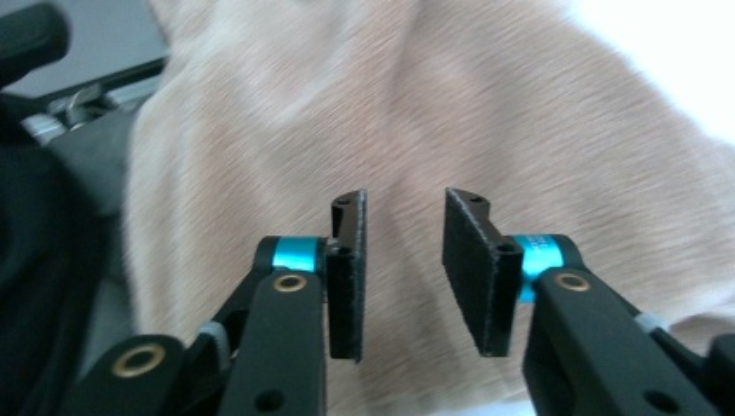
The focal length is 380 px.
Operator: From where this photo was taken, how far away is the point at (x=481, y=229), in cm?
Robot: That's 8.4 centimeters.
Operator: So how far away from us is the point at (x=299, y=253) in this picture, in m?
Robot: Looks like 0.081 meters.
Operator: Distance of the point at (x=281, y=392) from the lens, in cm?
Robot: It's 4.7 centimeters away.
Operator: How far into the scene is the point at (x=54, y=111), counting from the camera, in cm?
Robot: Approximately 108.1 centimeters.
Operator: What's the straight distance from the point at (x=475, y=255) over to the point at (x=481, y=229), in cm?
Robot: Somewhere around 0.6 centimeters.
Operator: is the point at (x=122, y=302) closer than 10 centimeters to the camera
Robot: no
